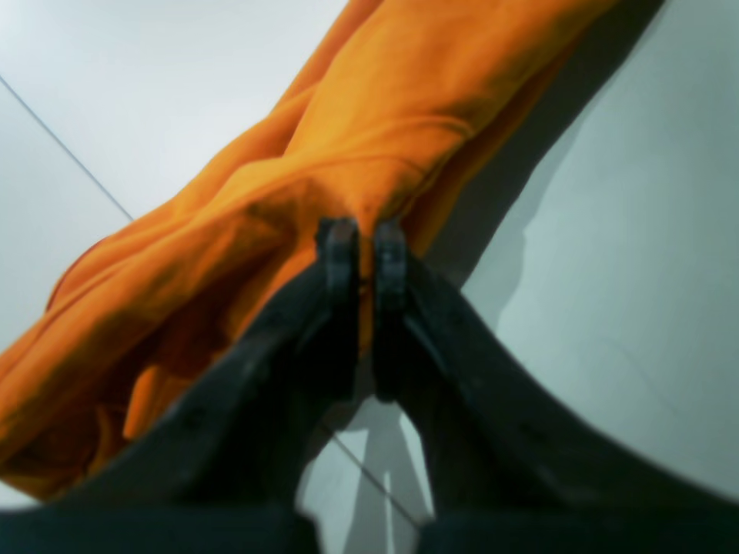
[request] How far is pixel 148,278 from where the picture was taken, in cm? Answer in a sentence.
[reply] From where the picture was taken, pixel 148,278 is about 13.9 cm away.
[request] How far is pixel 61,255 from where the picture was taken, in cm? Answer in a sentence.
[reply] From where the picture was taken, pixel 61,255 is about 22.1 cm away.
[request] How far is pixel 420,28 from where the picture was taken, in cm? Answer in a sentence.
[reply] From where the picture was taken, pixel 420,28 is about 15.0 cm away.
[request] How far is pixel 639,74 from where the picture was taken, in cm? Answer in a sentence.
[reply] From where the picture was taken, pixel 639,74 is about 18.5 cm away.
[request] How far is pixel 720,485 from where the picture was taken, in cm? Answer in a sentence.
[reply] From where the picture was taken, pixel 720,485 is about 16.5 cm away.
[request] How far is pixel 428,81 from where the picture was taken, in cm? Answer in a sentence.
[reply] From where the picture was taken, pixel 428,81 is about 14.6 cm away.
